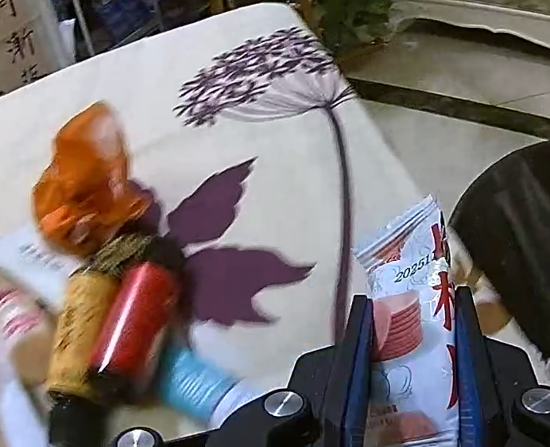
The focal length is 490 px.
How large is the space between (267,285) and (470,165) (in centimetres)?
102.7

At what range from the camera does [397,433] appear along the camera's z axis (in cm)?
9.8

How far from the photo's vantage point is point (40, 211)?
8.86 inches

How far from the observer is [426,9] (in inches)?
56.28

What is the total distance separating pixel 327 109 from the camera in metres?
0.265

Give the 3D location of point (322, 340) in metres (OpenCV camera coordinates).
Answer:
(0.016, 0.041, 0.169)

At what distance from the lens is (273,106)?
280 mm

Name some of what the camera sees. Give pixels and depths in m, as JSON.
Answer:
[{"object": "floral counter", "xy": [244, 99], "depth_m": 0.295}, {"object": "white-and-red snack packet", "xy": [412, 355], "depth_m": 0.107}]

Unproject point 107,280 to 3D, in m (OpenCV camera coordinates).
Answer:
(-0.068, 0.023, 0.187)

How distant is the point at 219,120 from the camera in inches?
11.16

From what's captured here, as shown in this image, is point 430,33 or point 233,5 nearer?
point 233,5

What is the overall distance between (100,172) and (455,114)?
1.214 metres

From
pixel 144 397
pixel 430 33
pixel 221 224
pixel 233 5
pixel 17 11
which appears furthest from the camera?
pixel 430 33

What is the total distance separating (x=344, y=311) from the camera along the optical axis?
0.174 metres

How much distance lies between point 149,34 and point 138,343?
1433 millimetres

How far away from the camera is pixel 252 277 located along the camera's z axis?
0.645 feet

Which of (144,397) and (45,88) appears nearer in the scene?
(144,397)

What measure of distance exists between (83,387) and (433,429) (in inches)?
4.82
